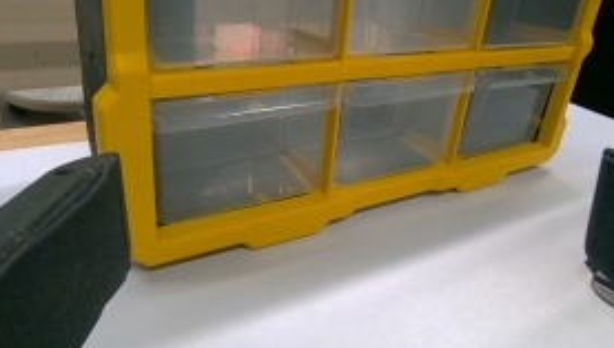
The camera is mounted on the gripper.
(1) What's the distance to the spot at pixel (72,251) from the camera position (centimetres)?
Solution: 7.4
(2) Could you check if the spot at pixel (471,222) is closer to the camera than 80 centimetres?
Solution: Yes.
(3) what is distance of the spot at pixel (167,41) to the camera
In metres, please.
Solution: 0.234
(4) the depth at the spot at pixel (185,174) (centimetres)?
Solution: 28.1
